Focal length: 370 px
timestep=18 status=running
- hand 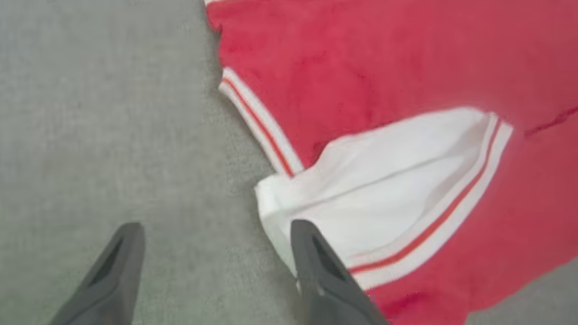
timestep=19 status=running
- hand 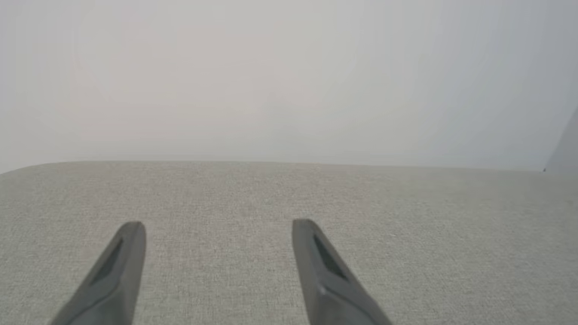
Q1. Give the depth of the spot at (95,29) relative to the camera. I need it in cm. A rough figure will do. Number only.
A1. 51

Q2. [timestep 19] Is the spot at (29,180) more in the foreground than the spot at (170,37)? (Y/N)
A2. Y

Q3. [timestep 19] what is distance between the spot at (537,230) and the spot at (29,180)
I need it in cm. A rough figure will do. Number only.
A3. 53

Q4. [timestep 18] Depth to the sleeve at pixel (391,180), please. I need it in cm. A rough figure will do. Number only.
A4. 20

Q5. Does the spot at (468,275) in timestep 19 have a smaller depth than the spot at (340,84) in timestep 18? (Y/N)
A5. N

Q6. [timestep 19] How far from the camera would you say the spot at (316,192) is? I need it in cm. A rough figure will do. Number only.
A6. 41

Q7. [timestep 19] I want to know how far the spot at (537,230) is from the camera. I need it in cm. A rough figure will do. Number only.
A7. 38

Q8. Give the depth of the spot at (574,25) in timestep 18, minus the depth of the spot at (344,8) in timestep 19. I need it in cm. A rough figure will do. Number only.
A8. -25

